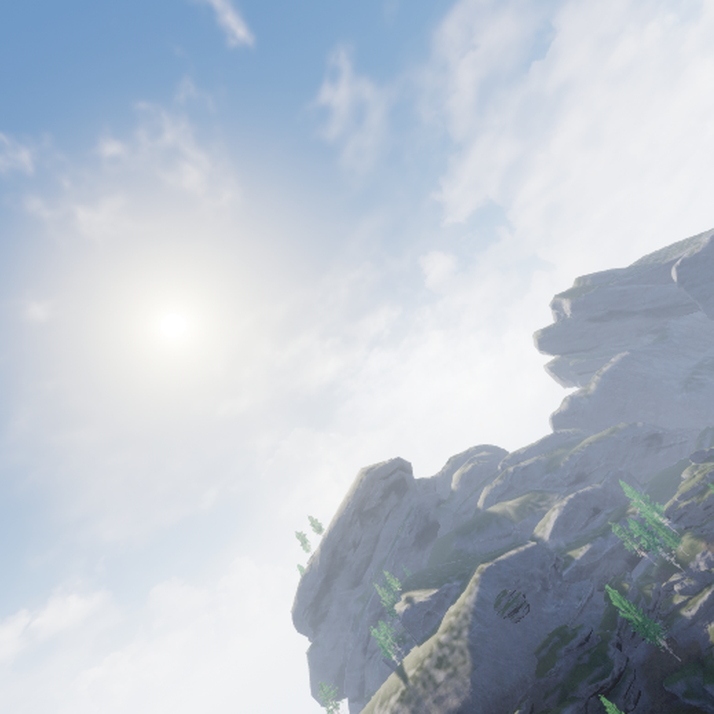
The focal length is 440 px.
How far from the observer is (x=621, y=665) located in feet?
264

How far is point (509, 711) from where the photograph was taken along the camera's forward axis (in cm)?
8138

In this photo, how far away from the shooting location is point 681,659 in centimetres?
8211

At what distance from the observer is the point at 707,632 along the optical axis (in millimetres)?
82472

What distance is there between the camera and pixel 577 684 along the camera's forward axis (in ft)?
266
